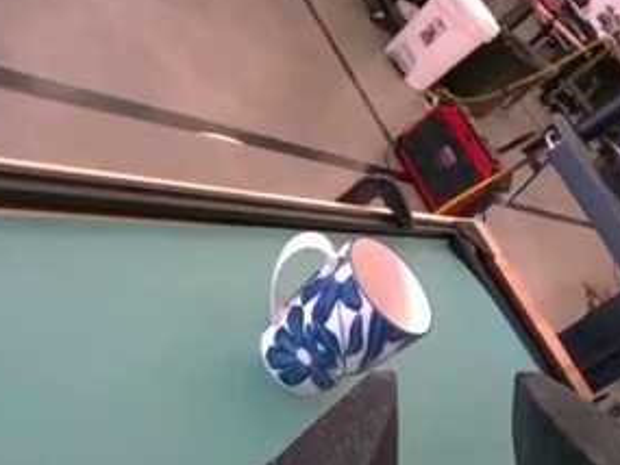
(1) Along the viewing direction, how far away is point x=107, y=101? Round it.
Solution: 7 feet
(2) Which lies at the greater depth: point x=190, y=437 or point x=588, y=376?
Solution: Point x=588, y=376
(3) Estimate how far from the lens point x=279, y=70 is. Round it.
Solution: 10 feet
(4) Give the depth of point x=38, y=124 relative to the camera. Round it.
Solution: 6 feet
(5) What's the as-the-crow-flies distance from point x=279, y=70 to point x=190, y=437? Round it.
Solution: 9 feet
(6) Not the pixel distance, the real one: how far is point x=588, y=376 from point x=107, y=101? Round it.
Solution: 5 feet
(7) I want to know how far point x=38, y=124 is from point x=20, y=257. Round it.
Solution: 5 feet
